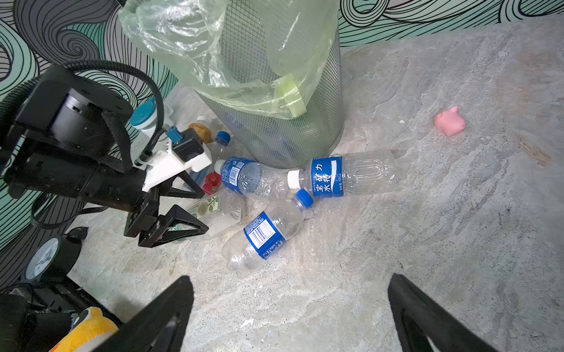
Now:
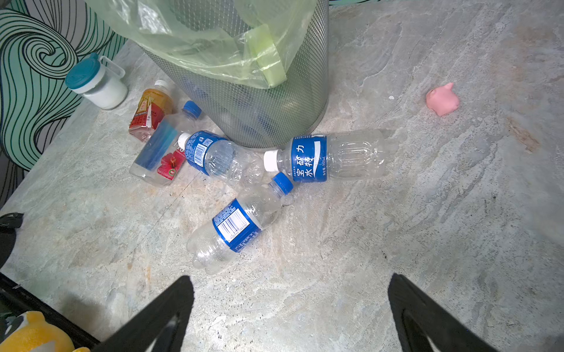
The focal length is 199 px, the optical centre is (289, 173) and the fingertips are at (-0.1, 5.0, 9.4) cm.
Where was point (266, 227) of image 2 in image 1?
[289, 238]
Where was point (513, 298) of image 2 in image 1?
[535, 309]
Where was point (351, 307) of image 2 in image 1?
[370, 314]
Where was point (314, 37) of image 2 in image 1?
[328, 78]
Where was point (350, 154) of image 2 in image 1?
[363, 171]
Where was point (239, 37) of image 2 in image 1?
[271, 83]
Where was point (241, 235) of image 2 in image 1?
[268, 243]
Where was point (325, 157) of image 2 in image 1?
[341, 174]
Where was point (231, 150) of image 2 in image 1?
[260, 170]
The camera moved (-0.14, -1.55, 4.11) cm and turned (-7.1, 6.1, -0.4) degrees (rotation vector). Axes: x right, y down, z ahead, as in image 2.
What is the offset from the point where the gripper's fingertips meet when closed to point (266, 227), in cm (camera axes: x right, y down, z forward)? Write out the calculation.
Match in image 1: (289, 238)
Lens distortion: small, but non-square pixels can throw off triangulation
Depth ~ 29.7 cm
Right of the camera ~ -3.5 cm
Down from the camera ~ 7.7 cm
From the fingertips = (right, down, depth) - fingertips = (-3.5, 7.7, 29.7) - (-0.1, 5.0, 9.4) = (-3.4, 2.7, 20.3) cm
Is that point where the fingertips would close? no
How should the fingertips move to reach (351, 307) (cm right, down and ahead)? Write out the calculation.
Match in image 1: (370, 314)
Lens distortion: small
Without the rotation = (370, 314) rotated by (7.1, -6.1, 0.4) degrees = (341, 276)
Shift in y = 276 - 307 = -31 px
Pixels from centre = 276 - 173 = 103 px
Depth = (focal length * move down - pixels from centre * move ahead) / shift = (199 * (-1.55) - 103 * 4.11) / (-31) = (-308.45 - 423.33) / (-31) = -731.78 / (-31) = 23.6 cm
Right of the camera ~ 7.3 cm
Down from the camera ~ 15.0 cm
From the fingertips = (right, down, depth) - fingertips = (7.3, 15.0, 23.6) - (-0.1, 5.0, 9.4) = (7.4, 10.0, 14.2) cm
Is that point where the fingertips would close? no
